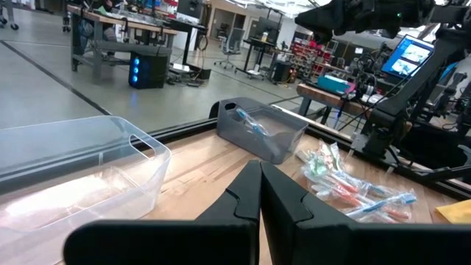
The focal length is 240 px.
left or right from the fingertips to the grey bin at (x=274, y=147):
Right.
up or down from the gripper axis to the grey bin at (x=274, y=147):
Down.
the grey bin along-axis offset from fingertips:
37.5 centimetres.
